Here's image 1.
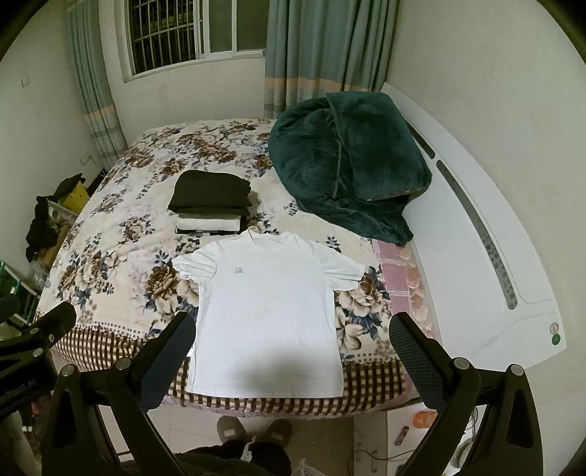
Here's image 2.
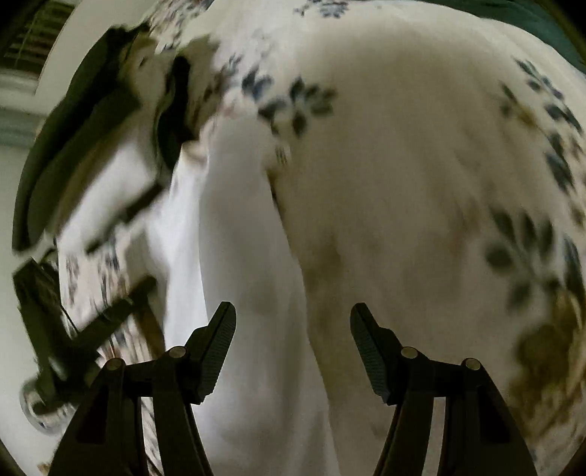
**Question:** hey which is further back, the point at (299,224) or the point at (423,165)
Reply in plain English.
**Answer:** My answer is the point at (299,224).

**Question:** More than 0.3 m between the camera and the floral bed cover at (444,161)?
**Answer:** no

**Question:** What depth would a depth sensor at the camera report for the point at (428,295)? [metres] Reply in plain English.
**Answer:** It's about 0.134 m away.

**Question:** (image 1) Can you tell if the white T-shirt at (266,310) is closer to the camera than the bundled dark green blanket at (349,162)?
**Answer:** yes

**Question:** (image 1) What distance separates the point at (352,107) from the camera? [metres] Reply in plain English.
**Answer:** About 1.053 m.

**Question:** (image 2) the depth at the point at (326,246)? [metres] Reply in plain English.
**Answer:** I'd say 0.167 m.

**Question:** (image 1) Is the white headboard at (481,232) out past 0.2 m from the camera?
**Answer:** yes

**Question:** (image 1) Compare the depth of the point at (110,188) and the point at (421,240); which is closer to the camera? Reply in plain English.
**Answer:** The nearer one is the point at (421,240).

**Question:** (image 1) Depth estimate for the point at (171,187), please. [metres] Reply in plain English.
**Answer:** I'd say 1.083 m.

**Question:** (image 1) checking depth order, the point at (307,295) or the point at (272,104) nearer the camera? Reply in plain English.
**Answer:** It looks like the point at (307,295) is nearer.

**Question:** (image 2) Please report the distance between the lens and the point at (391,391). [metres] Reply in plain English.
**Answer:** About 0.061 m from the camera.

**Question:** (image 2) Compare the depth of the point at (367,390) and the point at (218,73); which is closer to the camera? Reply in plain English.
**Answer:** The point at (367,390), by the look of it.

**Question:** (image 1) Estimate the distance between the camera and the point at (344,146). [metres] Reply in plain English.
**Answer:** Close to 1.042 m.

